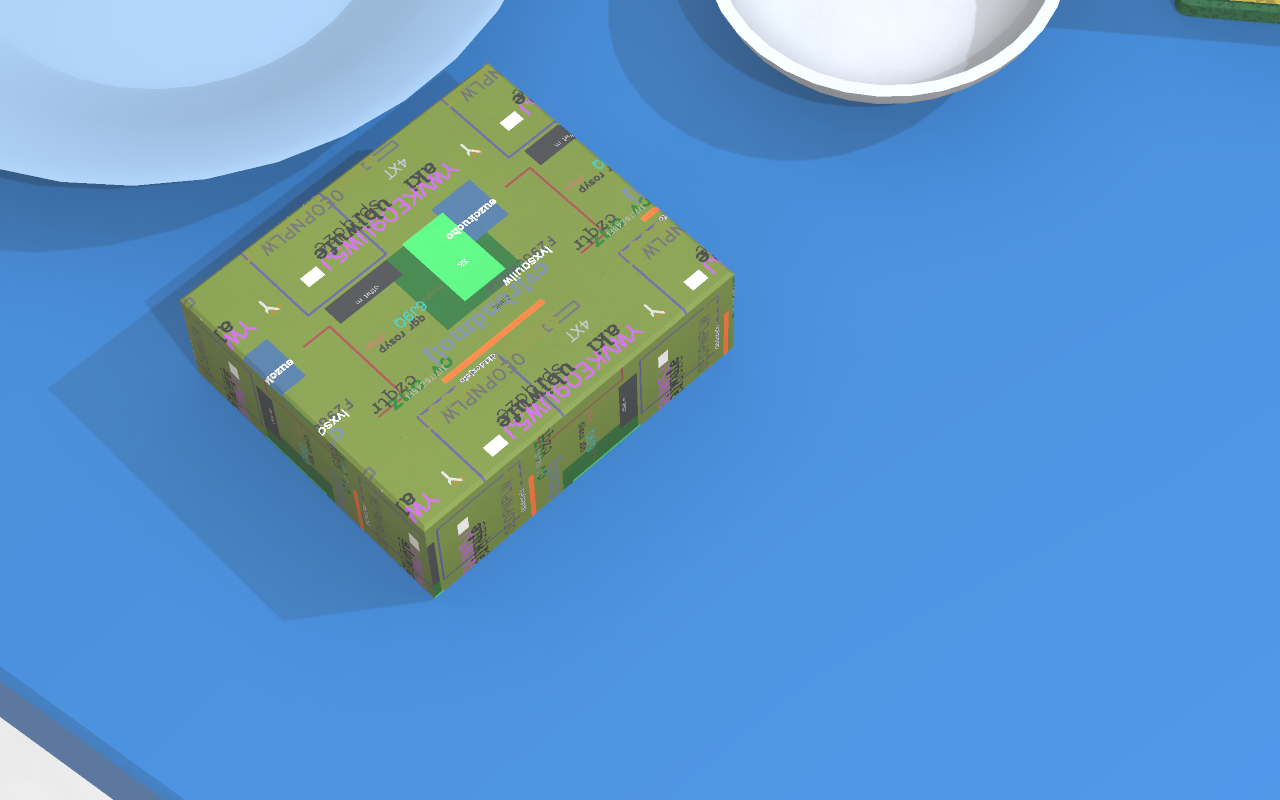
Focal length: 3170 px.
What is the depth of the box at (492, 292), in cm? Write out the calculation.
True span ≈ 8.9 cm
Opposite edges: (292, 461), (625, 181)
Span in the image = sqrt((625 - 292)^2 + (461 - 181)^2) = 435 px
Distance from the camera = focal length * true span / span in the image = 3170 * 8.9 / 435 = 64.9 cm
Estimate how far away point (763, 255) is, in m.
0.681
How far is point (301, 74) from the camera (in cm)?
69.7
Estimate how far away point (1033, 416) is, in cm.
66.0
